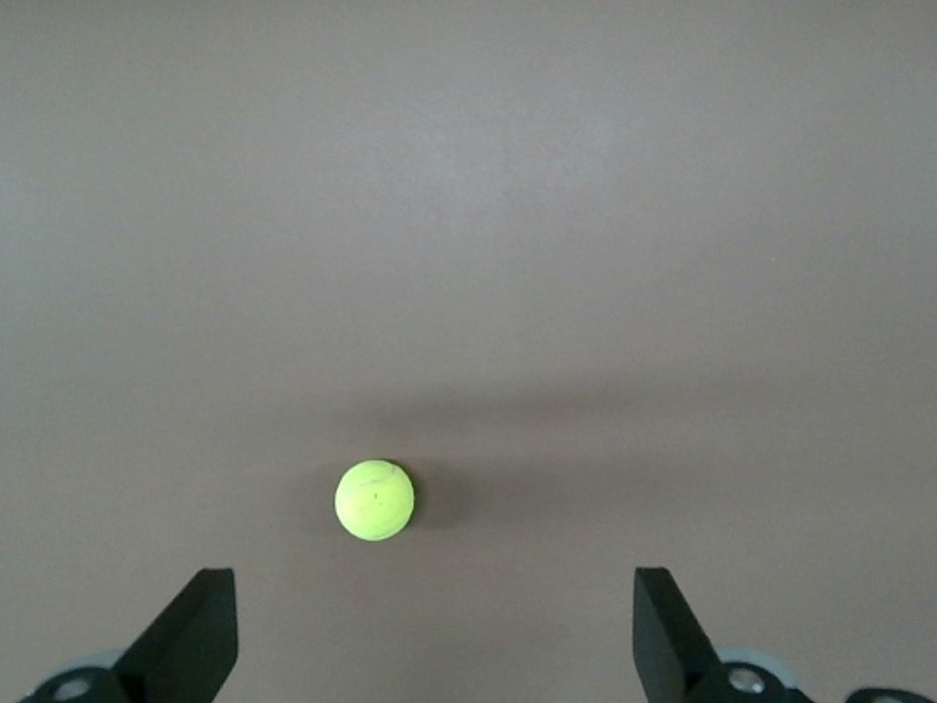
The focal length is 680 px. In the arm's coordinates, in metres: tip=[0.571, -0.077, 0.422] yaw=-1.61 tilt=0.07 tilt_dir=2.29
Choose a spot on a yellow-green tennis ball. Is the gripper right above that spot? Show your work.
Yellow-green tennis ball: pixel (376, 494)
Spot straight below the gripper: (493, 331)
Offset right in the image ≈ -0.097 m
Offset up in the image ≈ -0.125 m
Image right, in the arm's axes = (cos(yaw), sin(yaw)) = (cos(-1.61), sin(-1.61)) = (-0.039, -0.999)
Image up, in the arm's axes = (-sin(yaw), cos(yaw)) = (0.999, -0.039)
Move = offset right × image right + offset up × image up = -0.097 × (-0.039, -0.999) + (-0.125) × (0.999, -0.039) = (-0.121, 0.102) m
Goal = tip + move = (0.571, -0.077) + (-0.121, 0.102) = (0.450, 0.025) m
Distance to move = √((-0.121)² + 0.102²) = 0.158 m
Lined up (within 0.02 m)? 0.158 ≥ 0.02, so no
